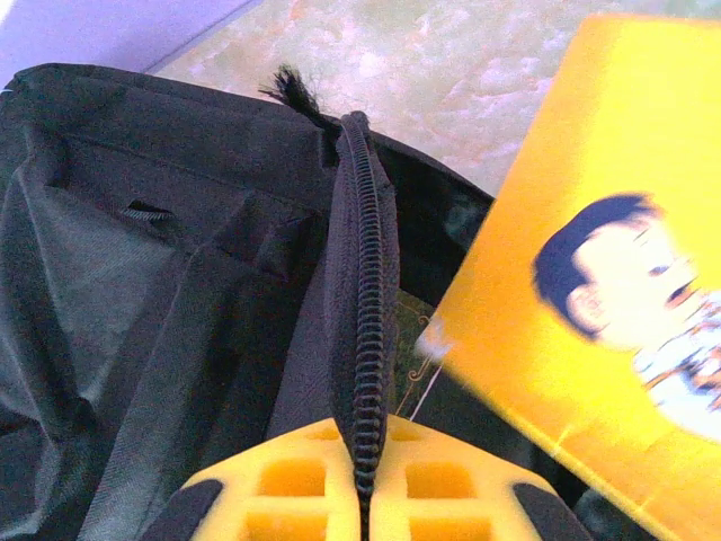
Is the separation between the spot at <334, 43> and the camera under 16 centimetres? No.
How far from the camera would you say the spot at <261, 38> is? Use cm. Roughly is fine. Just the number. 38
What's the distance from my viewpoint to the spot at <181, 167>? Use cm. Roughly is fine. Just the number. 27
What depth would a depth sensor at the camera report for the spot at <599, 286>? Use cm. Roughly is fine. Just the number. 15
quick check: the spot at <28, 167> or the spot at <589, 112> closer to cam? spot at <589, 112>
